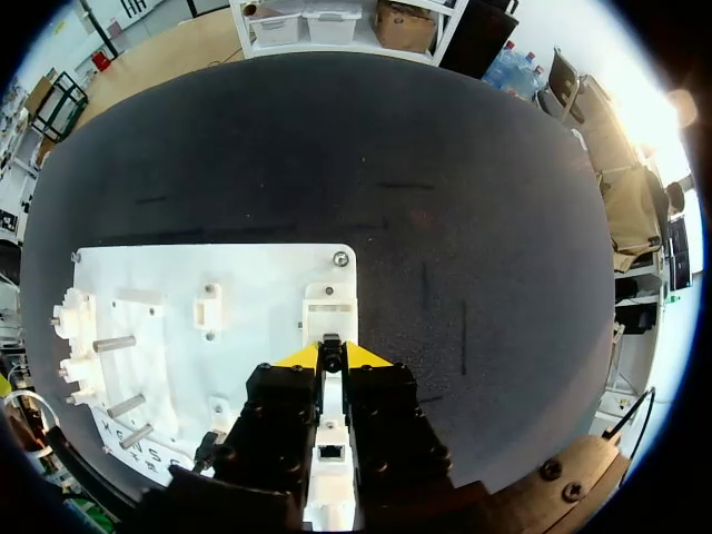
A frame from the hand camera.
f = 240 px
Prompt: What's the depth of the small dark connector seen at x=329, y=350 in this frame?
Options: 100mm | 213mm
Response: 100mm

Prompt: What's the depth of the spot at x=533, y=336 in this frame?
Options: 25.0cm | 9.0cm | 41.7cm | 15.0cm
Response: 15.0cm

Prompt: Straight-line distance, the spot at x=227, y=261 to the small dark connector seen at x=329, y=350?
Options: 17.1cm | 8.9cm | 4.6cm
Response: 8.9cm

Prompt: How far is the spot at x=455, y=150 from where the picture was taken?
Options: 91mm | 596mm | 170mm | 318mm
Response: 170mm

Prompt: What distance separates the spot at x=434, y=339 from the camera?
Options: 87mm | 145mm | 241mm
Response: 145mm

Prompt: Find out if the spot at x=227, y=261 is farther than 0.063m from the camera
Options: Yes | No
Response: Yes

